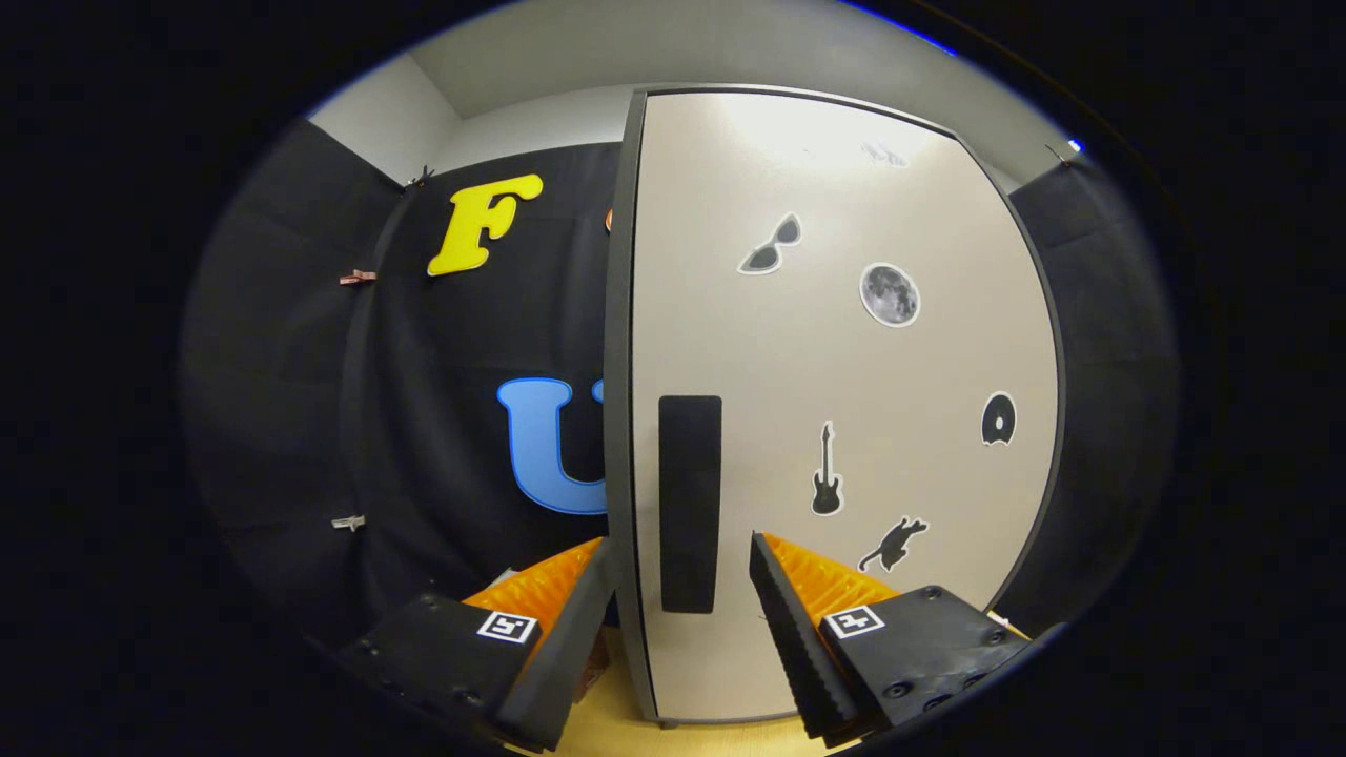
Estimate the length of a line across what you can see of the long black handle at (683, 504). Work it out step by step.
Real size ≈ 3.1 cm
Edges: (659, 504), (719, 504)
Size in pixels = 719 - 659 = 60 px
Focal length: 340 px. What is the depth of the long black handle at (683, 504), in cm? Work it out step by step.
Depth = focal length * real size / size in pixels = 340 * 3.1 / 60 = 17.6 cm
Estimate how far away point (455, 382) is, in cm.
56.9
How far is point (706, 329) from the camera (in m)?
0.18
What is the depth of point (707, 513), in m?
0.16
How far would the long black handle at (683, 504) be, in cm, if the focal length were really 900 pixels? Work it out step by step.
Depth = focal length * real size / size in pixels = 900 * 3.1 / 60 = 46.5 cm
